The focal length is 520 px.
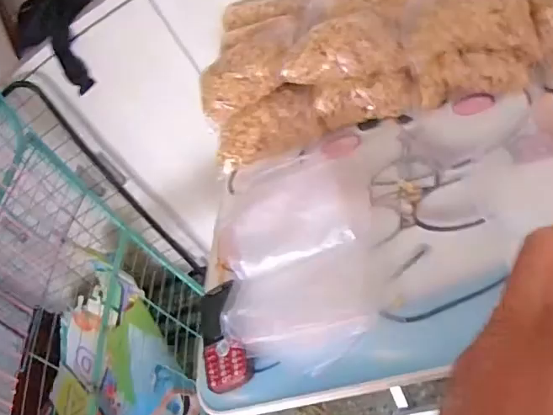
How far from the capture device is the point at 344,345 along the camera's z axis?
0.480 metres

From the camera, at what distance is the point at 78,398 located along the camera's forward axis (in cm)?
160.1

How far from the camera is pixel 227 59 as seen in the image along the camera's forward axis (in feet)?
2.247

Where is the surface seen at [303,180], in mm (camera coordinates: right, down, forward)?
(29, -30, 582)

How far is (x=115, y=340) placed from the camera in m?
1.419

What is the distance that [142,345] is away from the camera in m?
1.294

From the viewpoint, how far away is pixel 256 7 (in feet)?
2.658

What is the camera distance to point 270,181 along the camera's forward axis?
0.597 metres

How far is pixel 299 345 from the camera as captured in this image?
1.630 feet

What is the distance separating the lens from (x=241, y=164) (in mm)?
745
